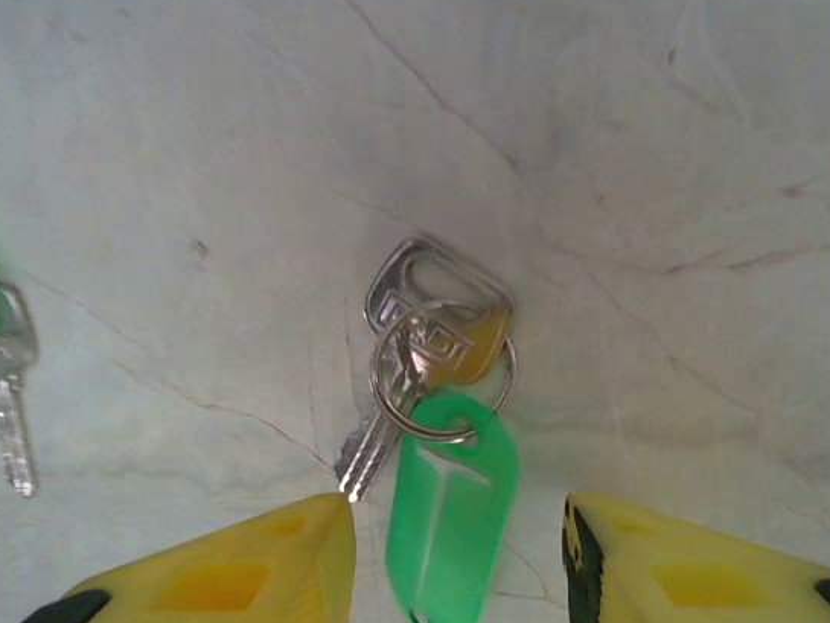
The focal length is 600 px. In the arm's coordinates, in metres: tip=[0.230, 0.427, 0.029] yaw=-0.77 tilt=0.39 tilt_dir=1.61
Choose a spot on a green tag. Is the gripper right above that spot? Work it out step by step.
Green tag: pixel (456, 488)
Where the gripper would land: (467, 504)
Offset right in the image: about -0.002 m
Offset up in the image: about 0.002 m
Image right, in the arm's axes = (cos(yaw), sin(yaw)) = (cos(-0.77), sin(-0.77)) = (0.718, -0.696)
Image up, in the arm's axes = (-sin(yaw), cos(yaw)) = (0.696, 0.718)
Move = offset right * image right + offset up * image up = -0.002 * (0.718, -0.696) + 0.002 * (0.696, 0.718) = (0.000, 0.003) m
Target = tip + move = (0.230, 0.427) + (0.000, 0.003) = (0.230, 0.430) m
Length of the move = sqrt(0.000^2 + 0.003^2) = 0.003 m
Lined up (within 0.02 m)? 0.003 < 0.02, so yes
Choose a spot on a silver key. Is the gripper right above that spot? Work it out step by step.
Silver key: pixel (2, 349)
Where the gripper would land: (467, 504)
Offset right in the image: about -0.111 m
Offset up in the image: about 0.016 m
Image right, in the arm's axes = (cos(yaw), sin(yaw)) = (cos(-0.77), sin(-0.77)) = (0.718, -0.696)
Image up, in the arm's axes = (-sin(yaw), cos(yaw)) = (0.696, 0.718)
Move = offset right * image right + offset up * image up = -0.111 * (0.718, -0.696) + 0.016 * (0.696, 0.718) = (-0.069, 0.089) m
Target = tip + move = (0.230, 0.427) + (-0.069, 0.089) = (0.161, 0.516) m
Length of the move = sqrt((-0.069)^2 + 0.089^2) = 0.113 m
Lined up (within 0.02 m)? 0.113 >= 0.02, so no
